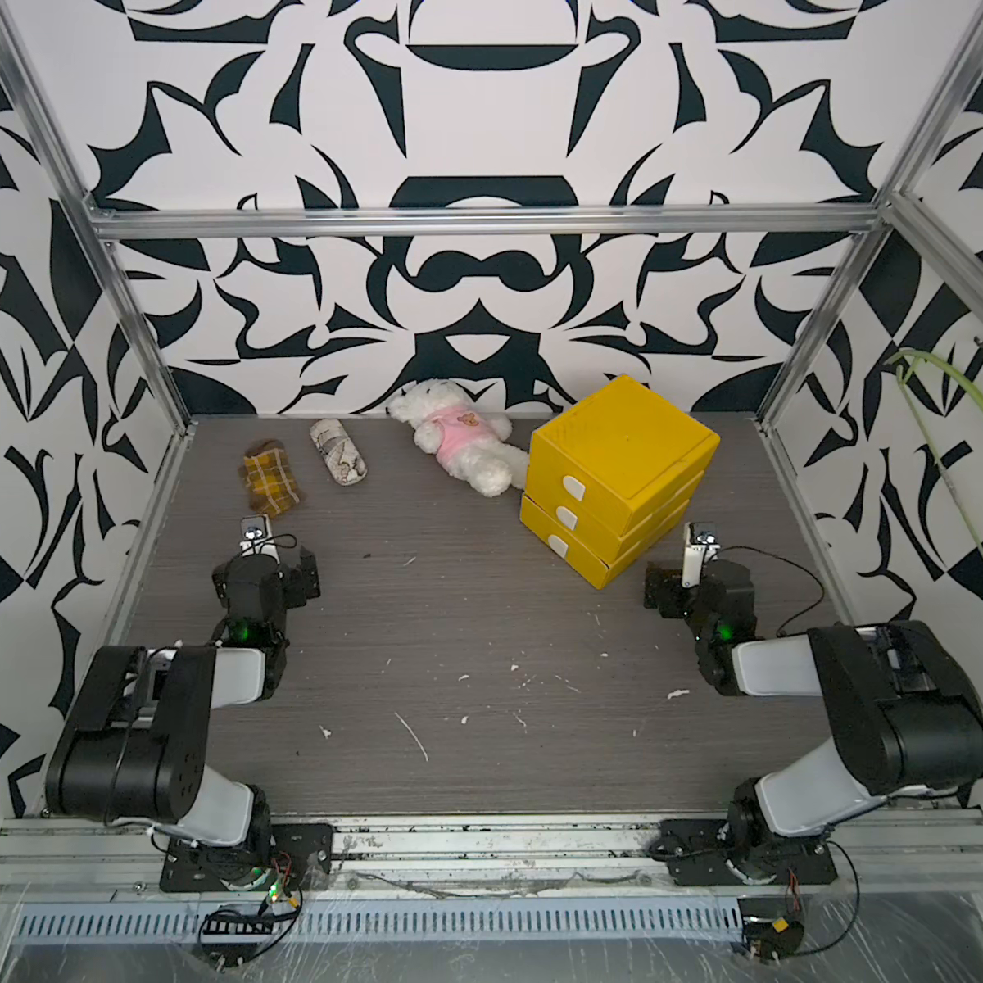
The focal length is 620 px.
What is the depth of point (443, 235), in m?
0.977
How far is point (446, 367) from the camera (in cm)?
116.0
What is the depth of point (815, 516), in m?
1.139
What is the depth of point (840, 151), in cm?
88.5
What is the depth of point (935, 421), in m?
0.854
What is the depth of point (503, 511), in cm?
107.8
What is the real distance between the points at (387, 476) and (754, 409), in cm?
76.7
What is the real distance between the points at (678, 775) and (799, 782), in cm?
24.3
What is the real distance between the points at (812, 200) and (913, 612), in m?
0.632
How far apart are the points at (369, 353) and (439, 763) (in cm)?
71.0
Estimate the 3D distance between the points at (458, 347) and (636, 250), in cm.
34.5
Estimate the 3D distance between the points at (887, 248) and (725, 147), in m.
0.318
